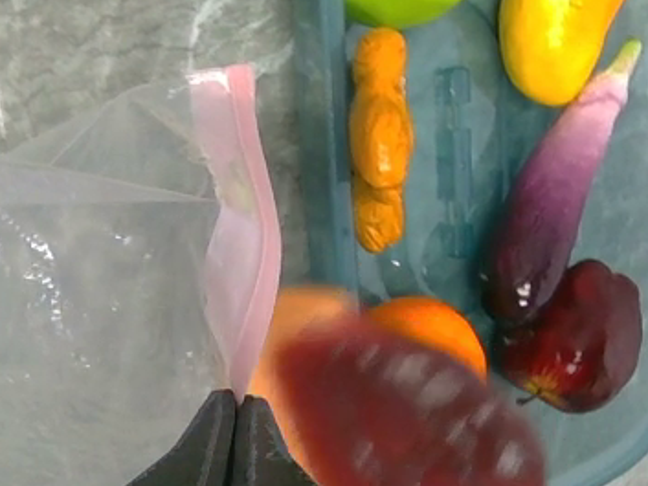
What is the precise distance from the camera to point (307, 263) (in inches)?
14.80

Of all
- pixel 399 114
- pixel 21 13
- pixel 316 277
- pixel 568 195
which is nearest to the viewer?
pixel 399 114

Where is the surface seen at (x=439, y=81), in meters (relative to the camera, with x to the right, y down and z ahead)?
(0.062, -0.087, 0.410)

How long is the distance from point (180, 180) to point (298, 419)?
0.176 meters

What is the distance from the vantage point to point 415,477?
0.184 meters

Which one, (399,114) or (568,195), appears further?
(568,195)

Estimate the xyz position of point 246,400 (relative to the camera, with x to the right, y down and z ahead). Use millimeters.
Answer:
(-15, 31, 136)

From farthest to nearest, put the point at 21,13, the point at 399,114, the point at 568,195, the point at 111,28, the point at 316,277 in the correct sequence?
the point at 568,195 → the point at 316,277 → the point at 111,28 → the point at 21,13 → the point at 399,114

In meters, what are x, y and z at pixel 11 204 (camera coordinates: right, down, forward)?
(-0.131, -0.016, 0.296)

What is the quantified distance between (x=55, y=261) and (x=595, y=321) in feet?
0.951

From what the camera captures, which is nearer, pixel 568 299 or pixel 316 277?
pixel 316 277

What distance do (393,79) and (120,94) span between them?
120 mm

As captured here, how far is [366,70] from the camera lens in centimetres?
28.0

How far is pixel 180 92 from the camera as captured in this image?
33.0 centimetres

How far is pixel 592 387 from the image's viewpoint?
0.412m

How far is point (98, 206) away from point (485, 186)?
9.04 inches

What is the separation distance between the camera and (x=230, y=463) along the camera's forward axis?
0.104m

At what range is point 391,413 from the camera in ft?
0.610

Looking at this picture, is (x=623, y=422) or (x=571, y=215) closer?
(x=571, y=215)

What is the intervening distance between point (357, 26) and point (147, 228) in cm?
13.1

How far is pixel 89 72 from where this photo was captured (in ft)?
1.012

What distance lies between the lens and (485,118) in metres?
0.431
